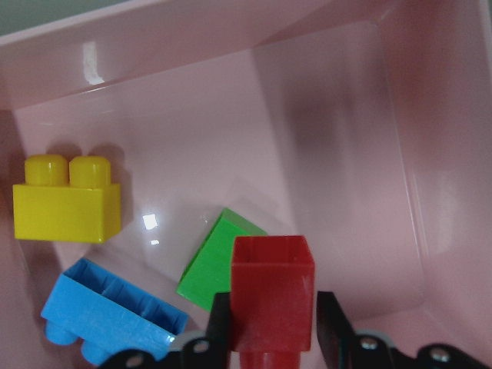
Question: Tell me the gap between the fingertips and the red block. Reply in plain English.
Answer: The separation between the fingertips and the red block measures 3.7 centimeters.

